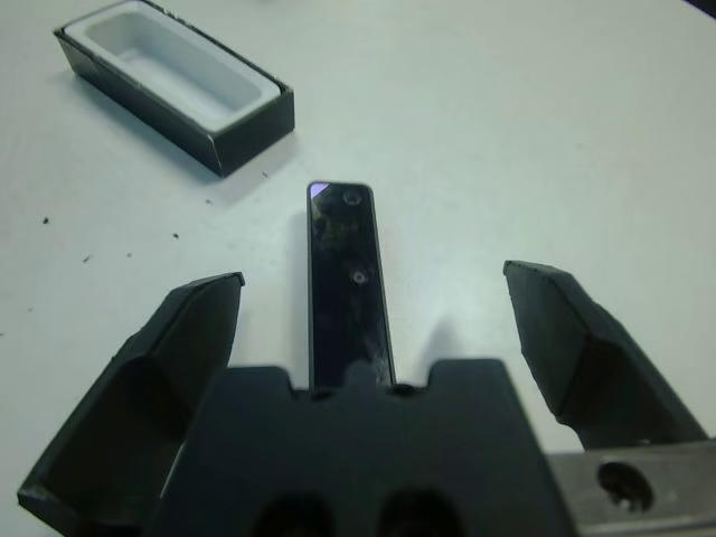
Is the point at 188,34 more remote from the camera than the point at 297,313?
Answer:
yes
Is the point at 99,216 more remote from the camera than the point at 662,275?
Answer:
no
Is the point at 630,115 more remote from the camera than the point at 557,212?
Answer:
yes
